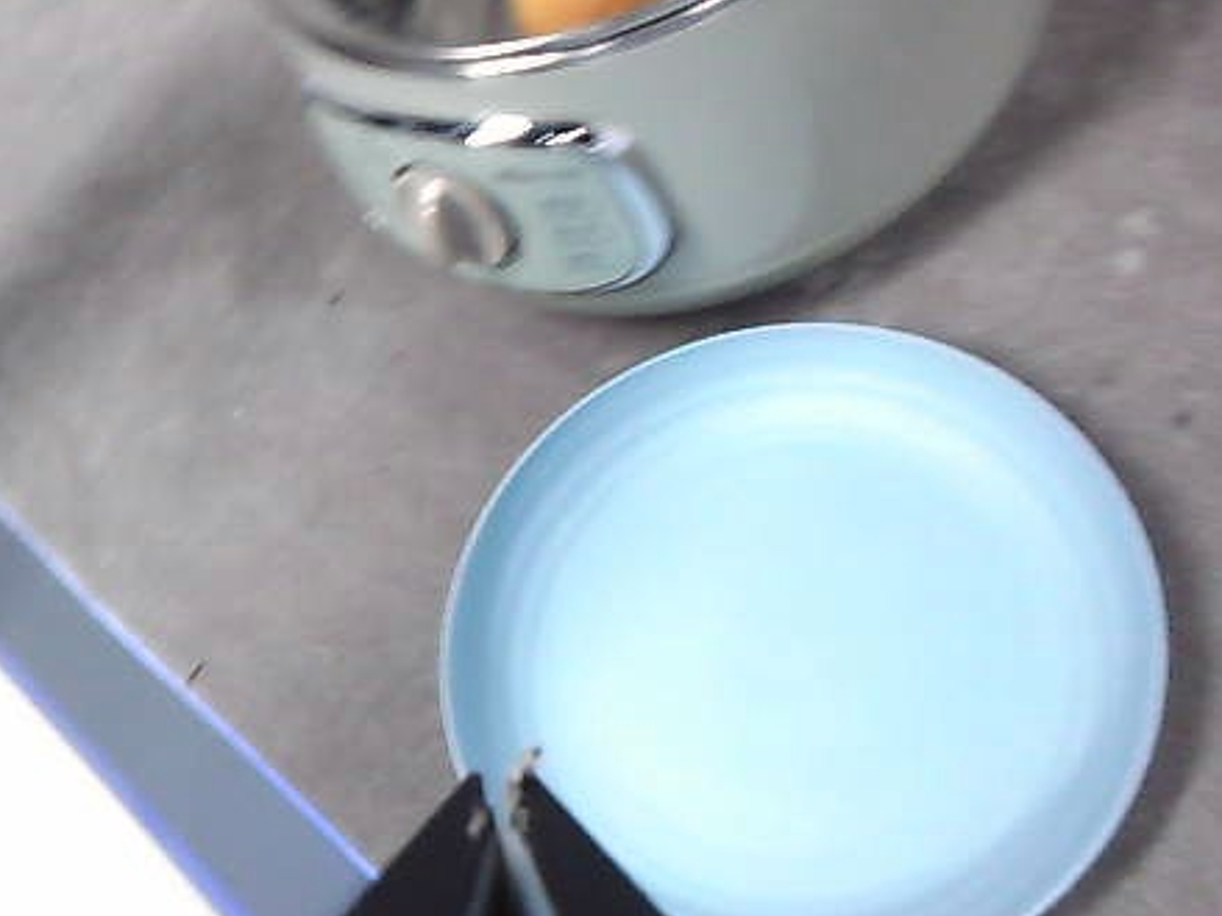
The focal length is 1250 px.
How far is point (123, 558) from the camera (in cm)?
49.4
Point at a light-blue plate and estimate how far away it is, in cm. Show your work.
Location: (808, 608)
Endpoints: (547, 432), (1104, 844)
Size in the image = √((1104 - 547)² + (844 - 432)²) = 693 px
Actual size ≈ 20.2 cm
Depth = focal length × actual size / size in the image = 1250 × 20.2 / 693 = 36.4 cm
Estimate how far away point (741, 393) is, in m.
0.41
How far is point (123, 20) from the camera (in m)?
0.63
